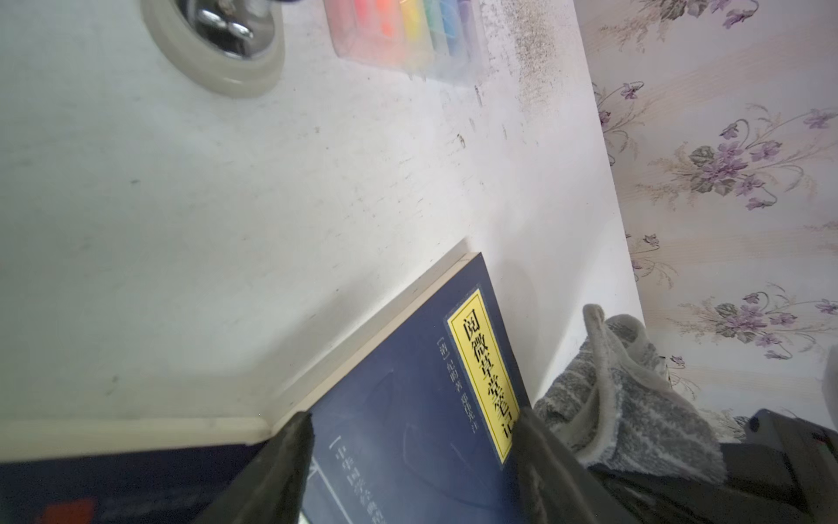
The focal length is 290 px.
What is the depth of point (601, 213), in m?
0.361
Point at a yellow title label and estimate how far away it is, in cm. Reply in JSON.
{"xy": [469, 324], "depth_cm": 16.1}
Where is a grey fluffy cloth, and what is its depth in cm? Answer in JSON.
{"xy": [612, 410], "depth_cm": 15.5}
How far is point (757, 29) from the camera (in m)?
0.337
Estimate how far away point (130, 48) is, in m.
0.079
